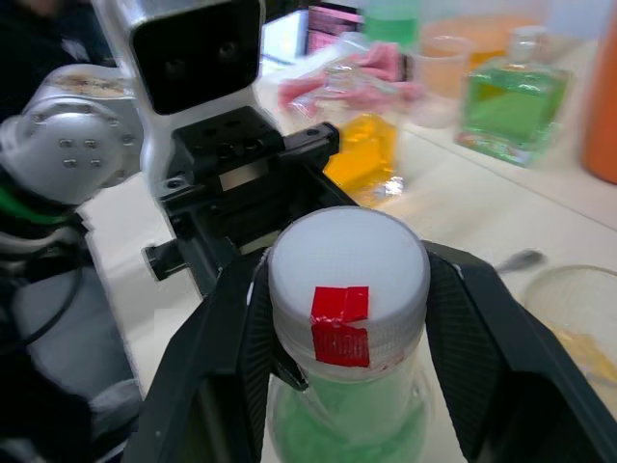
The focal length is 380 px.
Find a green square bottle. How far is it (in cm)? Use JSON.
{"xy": [515, 92], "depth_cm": 37.0}
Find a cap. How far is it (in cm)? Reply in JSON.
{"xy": [350, 274], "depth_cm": 7.9}
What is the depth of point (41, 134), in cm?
18.1
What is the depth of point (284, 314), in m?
0.077
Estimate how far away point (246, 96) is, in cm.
15.5
